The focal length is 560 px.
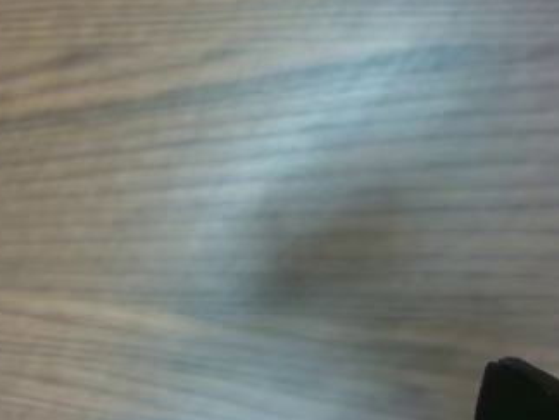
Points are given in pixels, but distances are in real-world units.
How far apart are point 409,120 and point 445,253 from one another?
0.187ft

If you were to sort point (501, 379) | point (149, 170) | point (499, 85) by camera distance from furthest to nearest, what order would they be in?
point (149, 170)
point (499, 85)
point (501, 379)

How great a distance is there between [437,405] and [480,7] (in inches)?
6.49

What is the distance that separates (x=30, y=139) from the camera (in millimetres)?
260

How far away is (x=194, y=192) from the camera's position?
9.93 inches

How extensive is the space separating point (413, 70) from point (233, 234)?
0.103 meters

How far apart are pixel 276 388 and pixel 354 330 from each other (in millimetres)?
44

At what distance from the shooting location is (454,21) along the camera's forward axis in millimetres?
233

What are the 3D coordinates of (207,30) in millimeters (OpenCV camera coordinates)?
(-32, -80, 245)

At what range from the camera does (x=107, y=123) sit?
25.5 cm

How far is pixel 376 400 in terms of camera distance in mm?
250

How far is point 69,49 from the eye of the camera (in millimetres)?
254

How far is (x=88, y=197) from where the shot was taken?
0.849 feet

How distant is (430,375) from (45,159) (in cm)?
19.9

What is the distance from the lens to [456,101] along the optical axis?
23.6 centimetres

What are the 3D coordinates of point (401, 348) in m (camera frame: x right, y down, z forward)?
(0.050, 0.058, 0.247)

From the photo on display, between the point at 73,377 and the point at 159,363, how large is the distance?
0.150 feet

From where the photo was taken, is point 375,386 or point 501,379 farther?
point 375,386

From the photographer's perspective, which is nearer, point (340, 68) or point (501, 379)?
point (501, 379)

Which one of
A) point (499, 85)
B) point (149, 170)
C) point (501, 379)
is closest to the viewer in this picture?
point (501, 379)

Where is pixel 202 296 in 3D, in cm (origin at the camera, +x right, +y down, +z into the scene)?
(-3.6, 3.9, 25.6)

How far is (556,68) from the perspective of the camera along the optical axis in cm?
23.0
